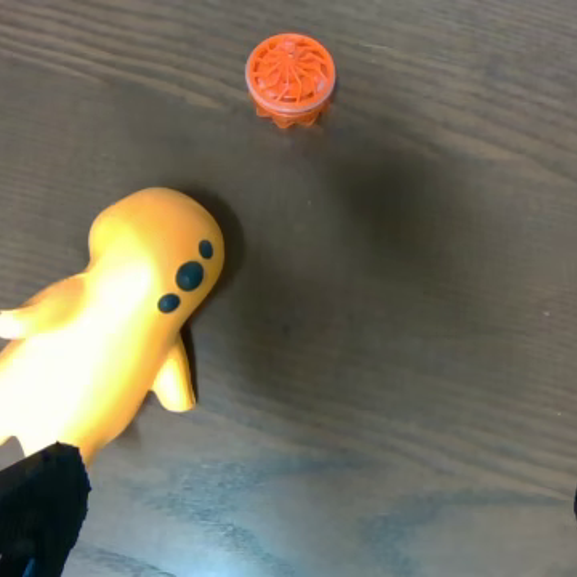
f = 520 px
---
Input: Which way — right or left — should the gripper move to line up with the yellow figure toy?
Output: left
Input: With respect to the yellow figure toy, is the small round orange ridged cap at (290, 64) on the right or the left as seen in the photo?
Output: right
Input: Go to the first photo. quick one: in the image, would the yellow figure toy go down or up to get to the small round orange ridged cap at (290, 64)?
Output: up
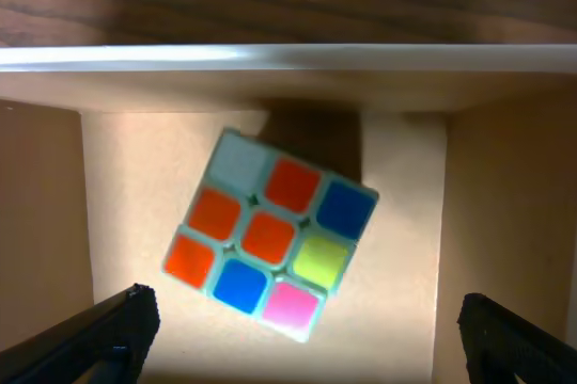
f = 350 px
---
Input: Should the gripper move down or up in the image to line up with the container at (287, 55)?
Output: up
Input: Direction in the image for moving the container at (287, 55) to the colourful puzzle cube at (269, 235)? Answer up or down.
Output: down
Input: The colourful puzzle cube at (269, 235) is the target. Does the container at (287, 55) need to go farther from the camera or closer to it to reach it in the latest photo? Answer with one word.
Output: farther
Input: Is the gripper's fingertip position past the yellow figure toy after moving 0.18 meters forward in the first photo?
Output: yep
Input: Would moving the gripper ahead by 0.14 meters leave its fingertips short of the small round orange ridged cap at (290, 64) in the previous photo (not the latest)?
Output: yep
